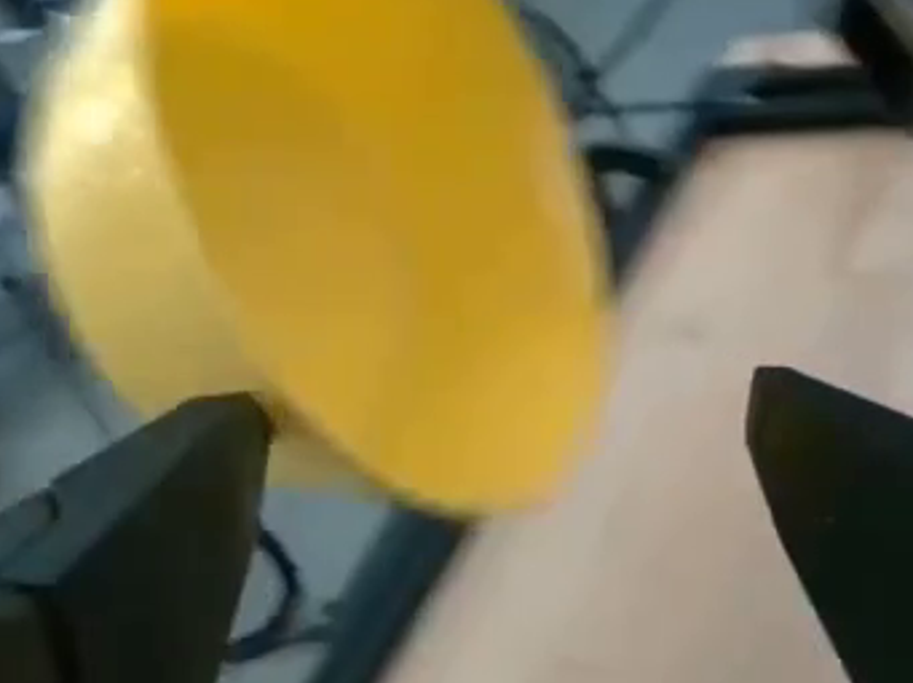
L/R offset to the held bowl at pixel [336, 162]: Left: 3 centimeters
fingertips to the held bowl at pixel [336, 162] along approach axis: 8 centimeters
